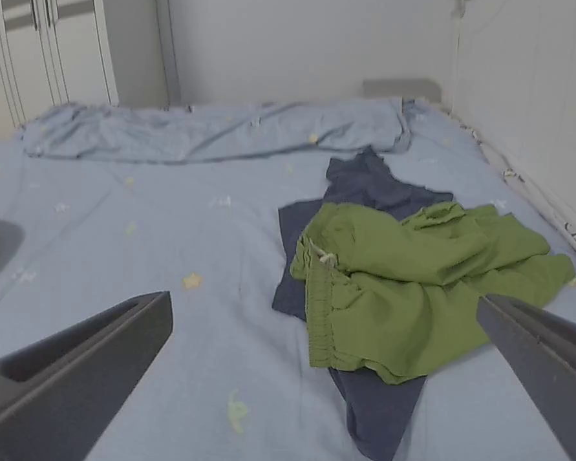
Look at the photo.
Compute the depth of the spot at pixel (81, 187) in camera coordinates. Its depth is about 0.827 m.
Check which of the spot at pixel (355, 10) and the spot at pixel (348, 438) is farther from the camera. The spot at pixel (355, 10) is further away.
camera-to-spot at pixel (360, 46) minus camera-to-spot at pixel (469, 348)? Just about 1.207 m.
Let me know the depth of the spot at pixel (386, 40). I'd say 1.539 m.
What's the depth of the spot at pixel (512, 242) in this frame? 0.495 m, roughly.
